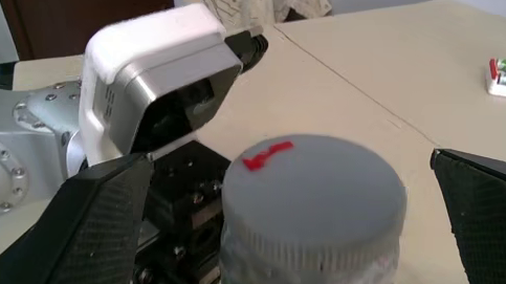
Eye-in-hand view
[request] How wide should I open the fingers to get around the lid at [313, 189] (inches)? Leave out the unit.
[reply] 1.6
